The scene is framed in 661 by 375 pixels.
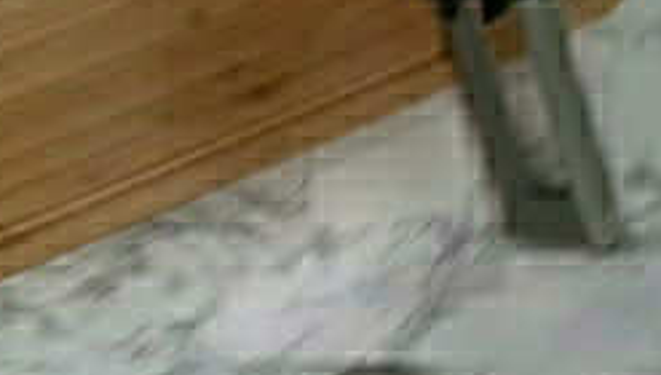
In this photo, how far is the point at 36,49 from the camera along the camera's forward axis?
43.3 cm

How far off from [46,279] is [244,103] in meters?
0.141

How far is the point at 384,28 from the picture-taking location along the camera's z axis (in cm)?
44.6

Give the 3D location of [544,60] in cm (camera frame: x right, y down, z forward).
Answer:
(10.2, -6.0, 39.1)

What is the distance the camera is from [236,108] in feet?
1.435

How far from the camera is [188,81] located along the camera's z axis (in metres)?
0.437

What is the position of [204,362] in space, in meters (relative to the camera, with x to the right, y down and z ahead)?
(-0.067, 0.093, 0.443)

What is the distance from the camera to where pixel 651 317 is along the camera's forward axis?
1.520ft

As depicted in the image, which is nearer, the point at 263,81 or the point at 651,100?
the point at 263,81

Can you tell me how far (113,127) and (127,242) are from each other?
0.206ft

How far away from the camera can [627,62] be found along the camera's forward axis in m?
0.475

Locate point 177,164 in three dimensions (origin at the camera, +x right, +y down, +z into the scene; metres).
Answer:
(-0.080, -0.012, 0.433)

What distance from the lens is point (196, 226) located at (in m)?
0.449

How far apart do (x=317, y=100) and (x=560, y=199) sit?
0.135 meters

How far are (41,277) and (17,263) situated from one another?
1.7cm

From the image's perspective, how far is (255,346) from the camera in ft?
1.463

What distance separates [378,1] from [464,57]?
0.186 feet

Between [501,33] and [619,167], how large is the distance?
0.338 ft

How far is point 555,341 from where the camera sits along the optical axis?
458mm

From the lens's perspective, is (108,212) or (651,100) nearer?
(108,212)

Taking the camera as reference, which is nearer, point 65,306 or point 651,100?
point 65,306
